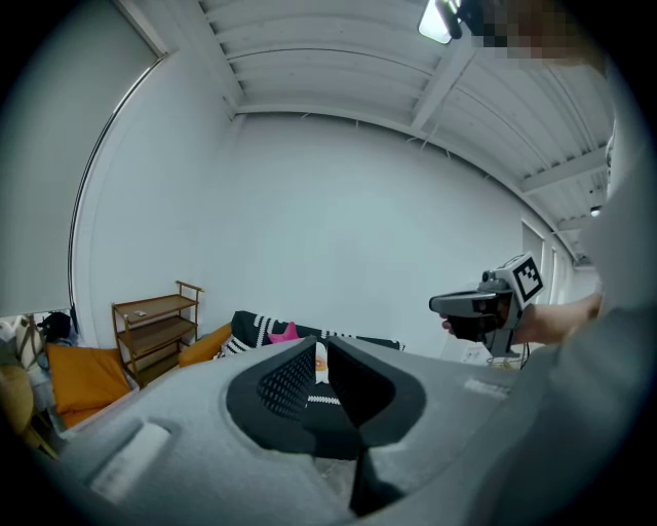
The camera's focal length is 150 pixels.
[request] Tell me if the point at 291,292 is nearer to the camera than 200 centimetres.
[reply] yes
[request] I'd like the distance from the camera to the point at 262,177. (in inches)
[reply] around 52.8 inches
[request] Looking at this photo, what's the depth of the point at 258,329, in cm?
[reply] around 121.0 centimetres
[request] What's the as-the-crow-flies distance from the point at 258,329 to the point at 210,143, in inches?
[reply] around 75.5 inches
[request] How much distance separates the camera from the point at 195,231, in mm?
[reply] around 1272 millimetres
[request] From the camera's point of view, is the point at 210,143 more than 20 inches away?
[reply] yes
